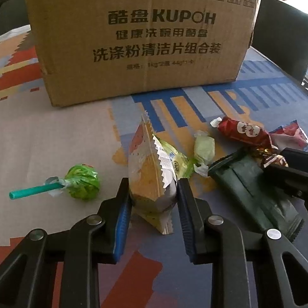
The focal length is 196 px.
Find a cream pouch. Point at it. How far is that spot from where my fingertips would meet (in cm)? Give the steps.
Where the fingertips would meet: at (154, 185), depth ≈ 13.1 cm
Cream pouch: at (149, 172), depth ≈ 9.8 cm
Forward = object depth − fingertip depth = 9.8 − 13.1 = -3.3 cm
Right of the fingertips ≈ -0.2 cm
Down from the fingertips ≈ -1.5 cm
Distance = √(forward² + right² + down²) = √((-3.3)² + (-0.2)² + (-1.5)²) = 3.6 cm
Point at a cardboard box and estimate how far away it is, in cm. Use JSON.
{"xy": [144, 33], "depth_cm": 15.7}
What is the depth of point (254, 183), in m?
0.133
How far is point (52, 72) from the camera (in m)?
0.155
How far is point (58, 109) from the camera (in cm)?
19.3
